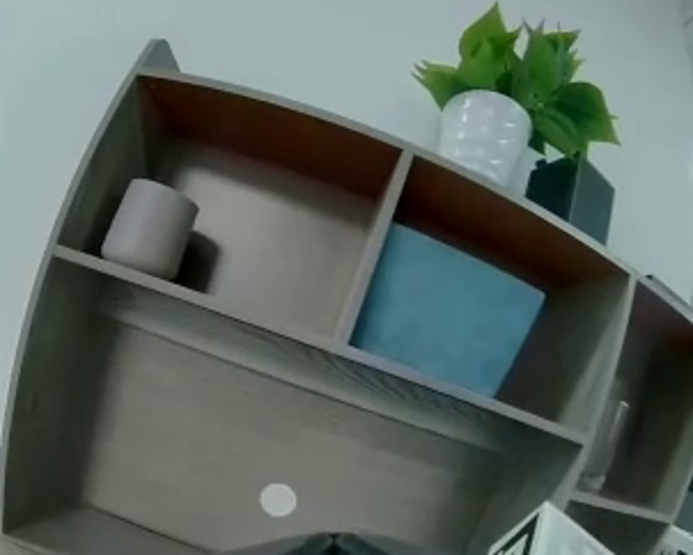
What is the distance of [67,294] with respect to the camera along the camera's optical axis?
0.322 metres

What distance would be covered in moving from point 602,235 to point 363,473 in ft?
1.461

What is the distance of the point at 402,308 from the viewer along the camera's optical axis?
0.388 m

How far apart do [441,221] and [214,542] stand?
21.23 inches

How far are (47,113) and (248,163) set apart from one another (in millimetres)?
381

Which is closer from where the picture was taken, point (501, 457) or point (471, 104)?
point (471, 104)

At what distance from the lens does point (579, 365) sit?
386mm

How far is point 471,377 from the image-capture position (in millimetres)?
398

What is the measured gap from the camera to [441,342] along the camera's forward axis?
393 millimetres

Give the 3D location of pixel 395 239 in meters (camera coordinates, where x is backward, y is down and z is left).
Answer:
(-0.382, -0.042, -0.053)

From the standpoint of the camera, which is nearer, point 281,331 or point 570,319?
point 281,331

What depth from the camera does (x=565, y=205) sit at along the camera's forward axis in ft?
1.293

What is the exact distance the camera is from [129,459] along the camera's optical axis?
0.373 meters

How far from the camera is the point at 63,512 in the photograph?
0.304m

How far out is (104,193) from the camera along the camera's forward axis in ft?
1.140

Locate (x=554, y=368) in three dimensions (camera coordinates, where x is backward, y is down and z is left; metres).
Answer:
(-0.429, 0.113, -0.289)

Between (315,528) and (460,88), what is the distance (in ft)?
1.915

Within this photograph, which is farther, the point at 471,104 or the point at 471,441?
the point at 471,441

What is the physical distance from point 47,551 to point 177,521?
0.585 ft

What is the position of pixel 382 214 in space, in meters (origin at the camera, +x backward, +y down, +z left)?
(-0.335, -0.060, -0.033)

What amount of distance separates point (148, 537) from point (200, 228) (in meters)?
0.432
